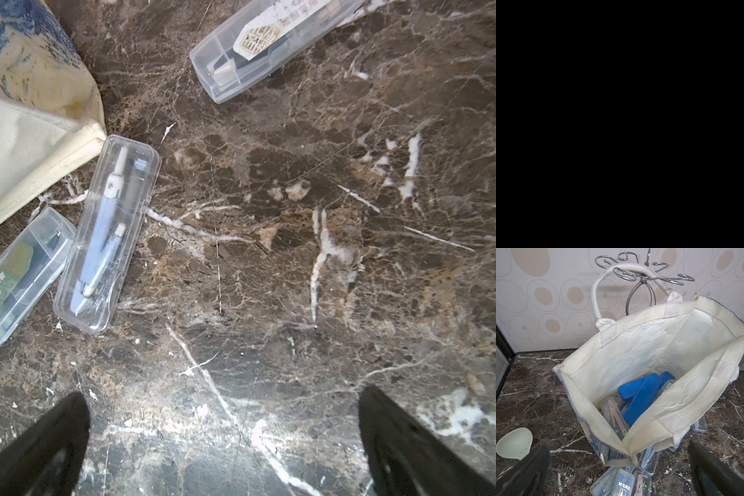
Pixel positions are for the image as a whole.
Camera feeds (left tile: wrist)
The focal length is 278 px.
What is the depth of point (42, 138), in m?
0.19
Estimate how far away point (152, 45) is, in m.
0.23
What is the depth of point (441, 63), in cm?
17.6
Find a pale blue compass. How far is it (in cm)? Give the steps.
Location: (101, 232)
Edge pixels: (77, 327), (136, 141)
Apparent size = √((136 − 77)² + (327 − 141)²) = 195 px
True size ≈ 13.9 cm
Depth = focal length × true size / apparent size = 278 × 13.9 / 195 = 19.8 cm
